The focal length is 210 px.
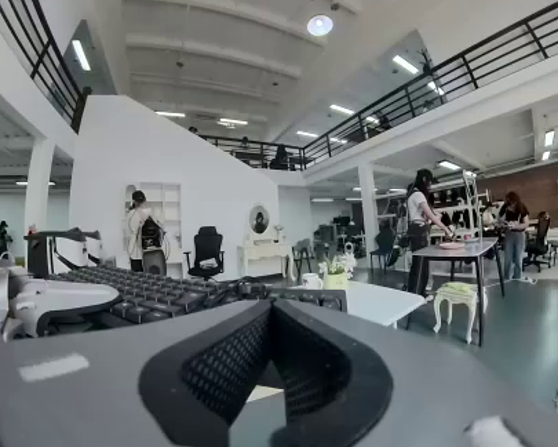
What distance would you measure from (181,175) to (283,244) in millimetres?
2250

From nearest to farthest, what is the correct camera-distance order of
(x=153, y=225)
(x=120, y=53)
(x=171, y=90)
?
(x=153, y=225), (x=120, y=53), (x=171, y=90)

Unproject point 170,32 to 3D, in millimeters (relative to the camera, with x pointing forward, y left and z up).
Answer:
(3691, 2856, 4903)

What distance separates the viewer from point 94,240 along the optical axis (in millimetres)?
2405

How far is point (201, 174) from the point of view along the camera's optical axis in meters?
3.599

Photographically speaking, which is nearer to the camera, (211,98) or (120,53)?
(120,53)

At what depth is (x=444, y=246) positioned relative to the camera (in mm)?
1717

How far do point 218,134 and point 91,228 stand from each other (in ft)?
20.860

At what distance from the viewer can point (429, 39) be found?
253.6 cm

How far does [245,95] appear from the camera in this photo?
6.629m

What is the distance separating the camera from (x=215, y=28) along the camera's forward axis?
3866 mm

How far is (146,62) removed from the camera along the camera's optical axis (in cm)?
441.6

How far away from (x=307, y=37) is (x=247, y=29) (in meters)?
1.666

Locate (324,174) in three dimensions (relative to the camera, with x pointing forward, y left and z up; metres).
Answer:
(5.382, -1.224, 1.295)

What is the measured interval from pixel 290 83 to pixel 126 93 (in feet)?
17.556

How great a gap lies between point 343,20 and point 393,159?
12.772ft

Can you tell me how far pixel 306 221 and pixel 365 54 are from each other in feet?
16.741

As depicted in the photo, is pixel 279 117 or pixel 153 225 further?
pixel 279 117

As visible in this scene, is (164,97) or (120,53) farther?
(164,97)

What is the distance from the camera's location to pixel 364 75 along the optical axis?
16.195 feet

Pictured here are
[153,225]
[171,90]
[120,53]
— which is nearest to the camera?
[153,225]

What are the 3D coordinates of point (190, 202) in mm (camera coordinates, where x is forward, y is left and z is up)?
(3483, 1559, 358)

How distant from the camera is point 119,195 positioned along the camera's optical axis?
2.911 meters
